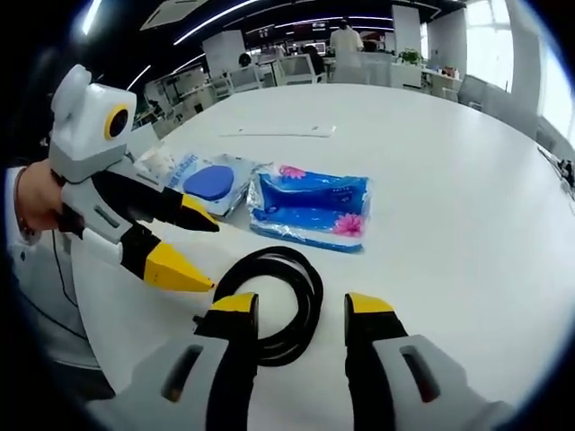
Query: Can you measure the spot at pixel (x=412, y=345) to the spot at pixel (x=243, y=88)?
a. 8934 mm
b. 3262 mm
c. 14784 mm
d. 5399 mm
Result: b.
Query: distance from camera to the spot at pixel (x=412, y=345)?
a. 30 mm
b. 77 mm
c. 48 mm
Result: c.
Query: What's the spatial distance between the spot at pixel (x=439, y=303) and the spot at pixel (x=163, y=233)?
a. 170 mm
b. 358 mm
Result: b.
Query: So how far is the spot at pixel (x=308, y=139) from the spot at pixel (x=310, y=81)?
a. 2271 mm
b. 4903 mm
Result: a.
